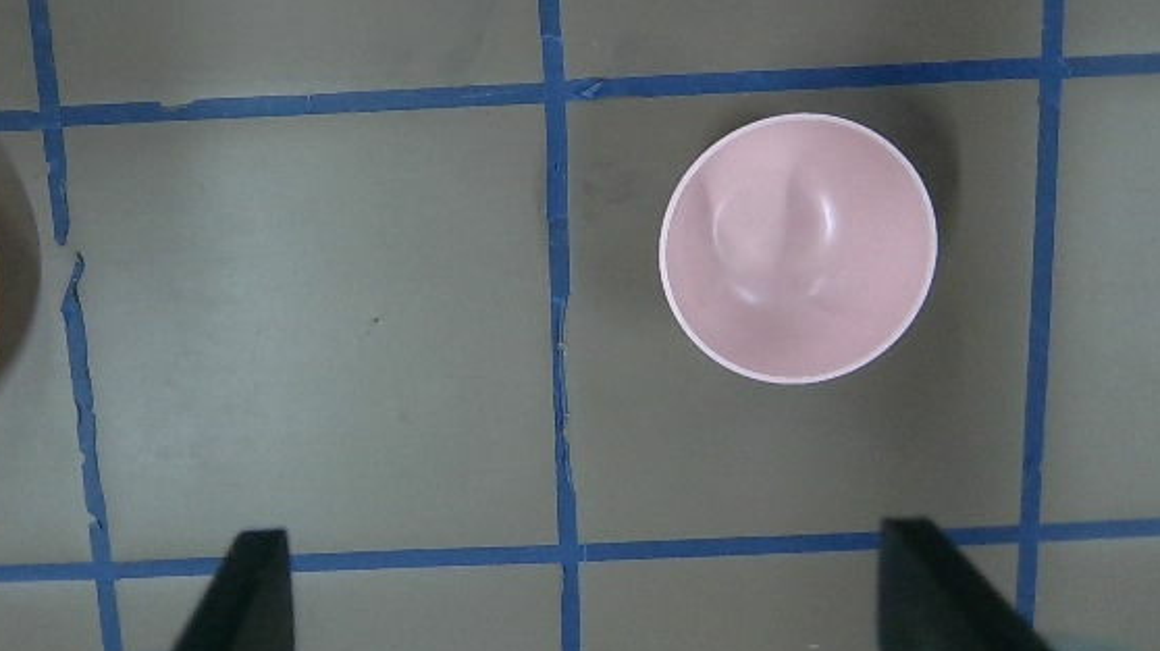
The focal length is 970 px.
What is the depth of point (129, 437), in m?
0.49
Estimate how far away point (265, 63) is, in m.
0.46
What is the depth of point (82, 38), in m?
0.46
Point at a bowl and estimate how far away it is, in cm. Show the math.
Pixel: (799, 250)
Opposite edges: (660, 248), (936, 248)
Size in pixels = 936 − 660 = 276 px
Physical size ≈ 12.1 cm
Distance = focal length × physical size / size in pixels = 970 × 12.1 / 276 = 42.5 cm
